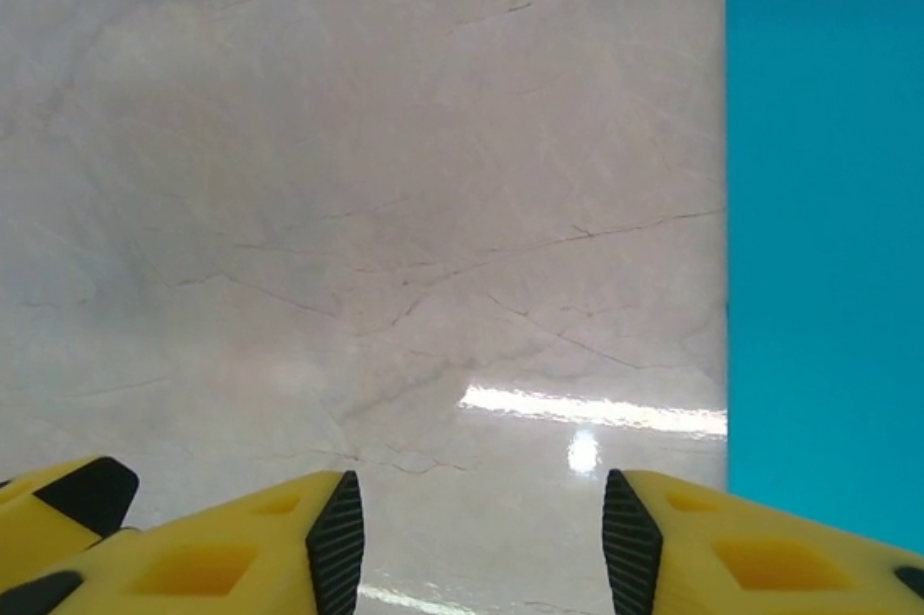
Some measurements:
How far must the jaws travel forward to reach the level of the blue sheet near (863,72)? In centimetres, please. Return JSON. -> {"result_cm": 11.9}
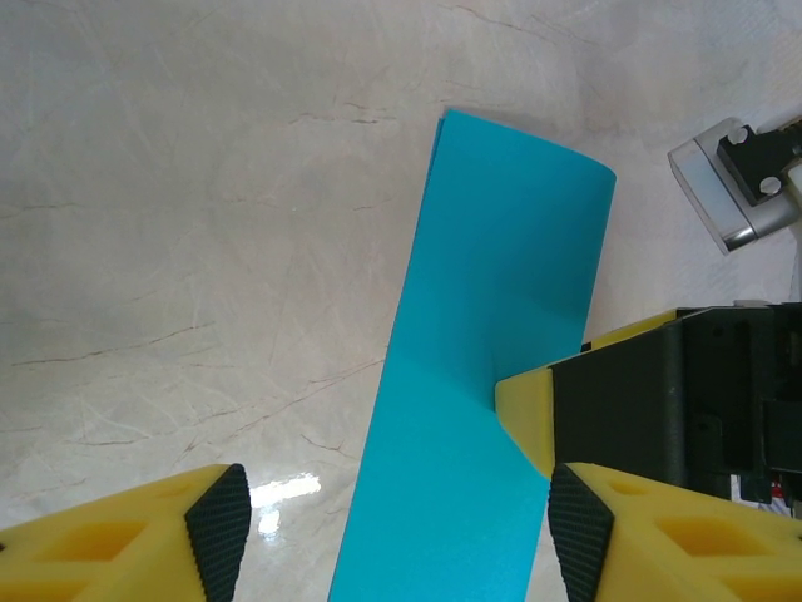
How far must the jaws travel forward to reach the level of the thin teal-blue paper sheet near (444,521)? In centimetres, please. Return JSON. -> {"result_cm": 7.1}
